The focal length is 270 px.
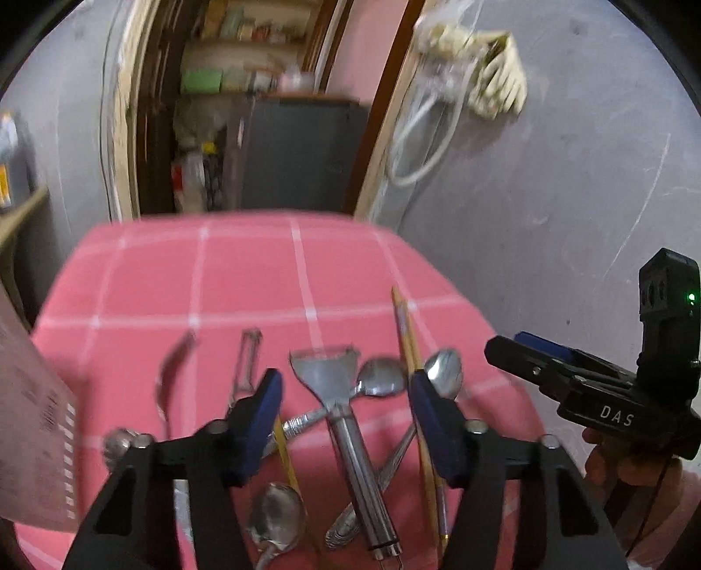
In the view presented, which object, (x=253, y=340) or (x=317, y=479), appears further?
(x=253, y=340)

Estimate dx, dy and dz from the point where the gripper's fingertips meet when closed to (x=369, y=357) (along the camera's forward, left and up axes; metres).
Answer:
(0.097, -0.020, -0.010)

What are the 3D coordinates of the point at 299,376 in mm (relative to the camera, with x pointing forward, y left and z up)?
(200, 36, -54)

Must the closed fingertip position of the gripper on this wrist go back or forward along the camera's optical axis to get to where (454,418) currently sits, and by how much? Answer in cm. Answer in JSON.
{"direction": "back", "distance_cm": 4.8}

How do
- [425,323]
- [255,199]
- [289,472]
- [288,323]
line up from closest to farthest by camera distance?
[289,472], [288,323], [425,323], [255,199]

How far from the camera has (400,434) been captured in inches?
7.15

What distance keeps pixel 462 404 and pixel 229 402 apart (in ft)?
0.605

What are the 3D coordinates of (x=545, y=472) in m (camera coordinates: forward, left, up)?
(0.049, -0.056, -0.047)

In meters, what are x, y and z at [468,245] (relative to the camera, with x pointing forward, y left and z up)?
(0.653, -0.324, 0.159)

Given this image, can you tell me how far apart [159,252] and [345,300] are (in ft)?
0.686

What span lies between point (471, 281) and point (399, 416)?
1.889 ft

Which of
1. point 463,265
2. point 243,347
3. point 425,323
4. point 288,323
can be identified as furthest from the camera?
point 463,265

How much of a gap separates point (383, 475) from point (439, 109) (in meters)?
0.774

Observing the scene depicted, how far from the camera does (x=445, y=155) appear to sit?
64.7 centimetres

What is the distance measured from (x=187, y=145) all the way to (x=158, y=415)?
1.844m

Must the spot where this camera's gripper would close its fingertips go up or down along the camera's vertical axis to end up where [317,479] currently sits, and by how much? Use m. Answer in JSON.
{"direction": "down", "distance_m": 0.079}

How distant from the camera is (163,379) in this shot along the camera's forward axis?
165mm

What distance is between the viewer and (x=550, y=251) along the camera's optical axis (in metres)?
0.450

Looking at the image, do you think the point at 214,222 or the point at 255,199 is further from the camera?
the point at 255,199

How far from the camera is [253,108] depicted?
698 mm

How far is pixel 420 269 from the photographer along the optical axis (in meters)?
0.328

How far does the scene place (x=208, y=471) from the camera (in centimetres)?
5.6

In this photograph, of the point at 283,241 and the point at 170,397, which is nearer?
the point at 170,397

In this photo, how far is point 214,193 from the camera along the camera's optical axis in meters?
1.352

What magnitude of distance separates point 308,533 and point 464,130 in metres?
0.832

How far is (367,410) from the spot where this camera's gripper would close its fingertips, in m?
0.078

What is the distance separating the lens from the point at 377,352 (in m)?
0.232
